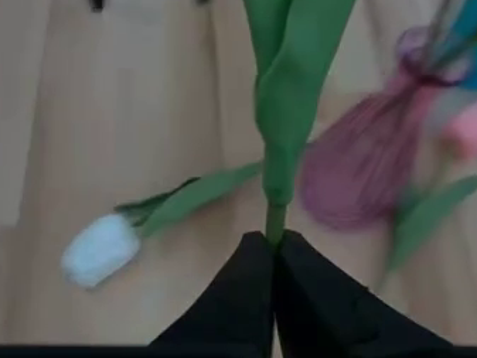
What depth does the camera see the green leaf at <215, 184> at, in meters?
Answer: 0.318 meters, roughly.
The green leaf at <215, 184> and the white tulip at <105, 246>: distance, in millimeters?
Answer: That's roughly 85 millimeters.
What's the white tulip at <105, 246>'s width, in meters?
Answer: About 0.032 meters, judging by the image.
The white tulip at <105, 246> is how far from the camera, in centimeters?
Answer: 27.9 centimeters or so.
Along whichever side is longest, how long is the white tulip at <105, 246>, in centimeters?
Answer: Approximately 4.8 centimeters.
